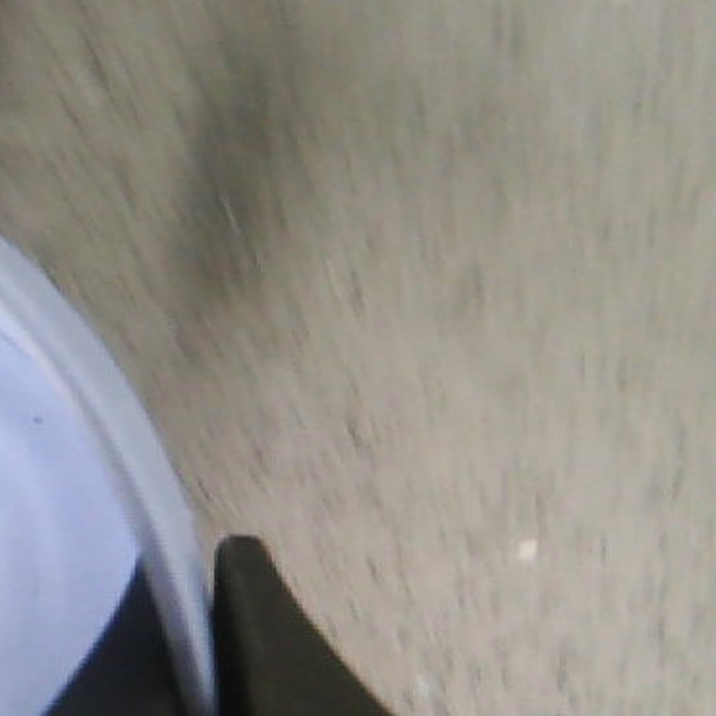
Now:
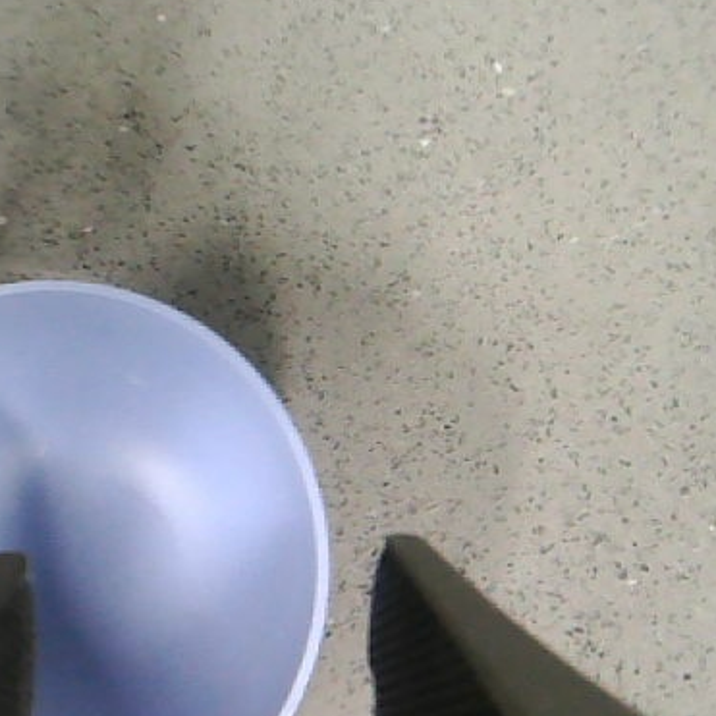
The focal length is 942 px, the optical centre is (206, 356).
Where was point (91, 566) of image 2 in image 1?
hidden
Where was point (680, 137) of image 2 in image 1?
out of view
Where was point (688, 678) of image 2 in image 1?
out of view
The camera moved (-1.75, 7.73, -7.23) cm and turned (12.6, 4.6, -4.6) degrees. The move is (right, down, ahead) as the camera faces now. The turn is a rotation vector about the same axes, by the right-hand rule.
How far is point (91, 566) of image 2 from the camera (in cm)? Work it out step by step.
In image 1: hidden, so can't triangulate
Estimated depth ≈ 29.7 cm
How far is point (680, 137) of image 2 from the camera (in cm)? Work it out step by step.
In image 1: out of view, so can't triangulate
Estimated depth ≈ 33.6 cm
